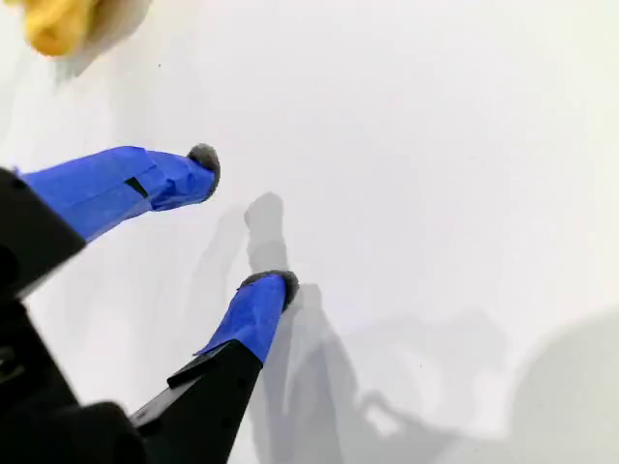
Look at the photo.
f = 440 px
Need depth of pixel [571, 115] from the camera.
Answer: around 12.7 centimeters
Please compute the straight-line distance between pixel [554, 151] and pixel [327, 132].
Answer: around 7.6 centimeters
Depth to pixel [428, 392], please.
Answer: around 14.0 centimeters
Depth estimate for pixel [425, 217], please.
Answer: around 14.4 centimeters
Say the depth of pixel [369, 447].
Answer: around 14.7 centimeters
closer to camera: pixel [554, 151] or pixel [327, 132]?
Answer: pixel [554, 151]
How far from the camera would you say pixel [433, 151] is?
Answer: around 14.5 centimeters
